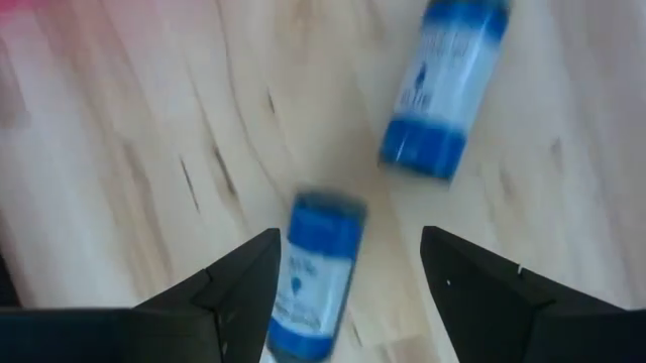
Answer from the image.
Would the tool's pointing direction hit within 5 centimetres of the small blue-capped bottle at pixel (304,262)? yes
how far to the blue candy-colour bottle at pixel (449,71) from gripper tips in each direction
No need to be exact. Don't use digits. four centimetres to the right / five centimetres up / four centimetres forward
